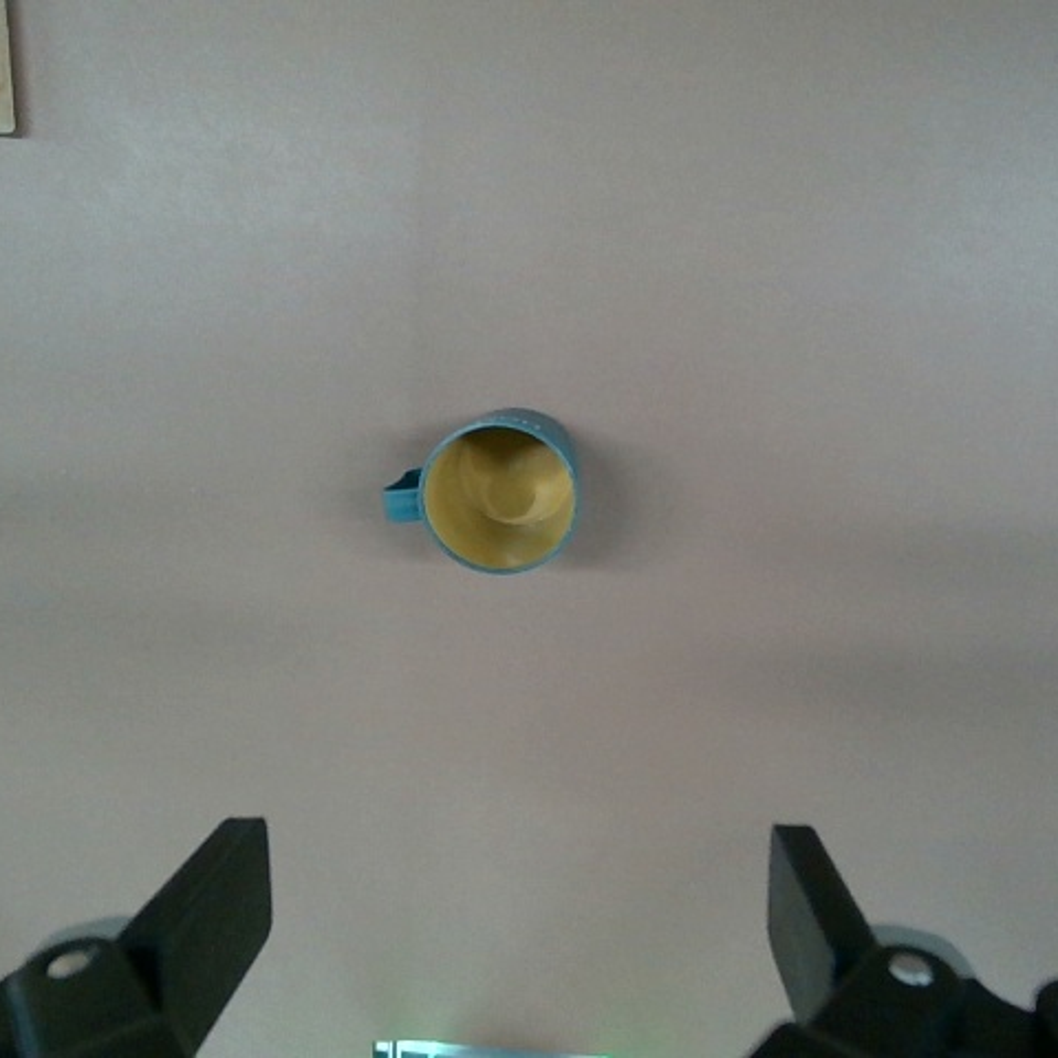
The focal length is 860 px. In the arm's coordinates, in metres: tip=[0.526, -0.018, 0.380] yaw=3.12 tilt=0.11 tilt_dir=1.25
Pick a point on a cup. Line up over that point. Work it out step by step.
Cup: at (501, 492)
Going straight down, the gripper lands at: (575, 521)
Gap right in the image ≈ -0.049 m
Gap up in the image ≈ 0.001 m
Image right, in the arm's axes = (cos(yaw), sin(yaw)) = (cos(3.12), sin(3.12)) = (-1.000, 0.022)
Image up, in the arm's axes = (-sin(yaw), cos(yaw)) = (-0.022, -1.000)
Move = gap right * image right + gap up * image up = -0.049 * (-1.000, 0.022) + 0.001 * (-0.022, -1.000) = (0.049, -0.002) m
New position = tip + move = (0.526, -0.018) + (0.049, -0.002) = (0.575, -0.020) m
Length of the move = sqrt(0.049^2 + (-0.002)^2) = 0.049 m
Lined up to begin with (within 0.02 m)? 0.049 >= 0.02, so no
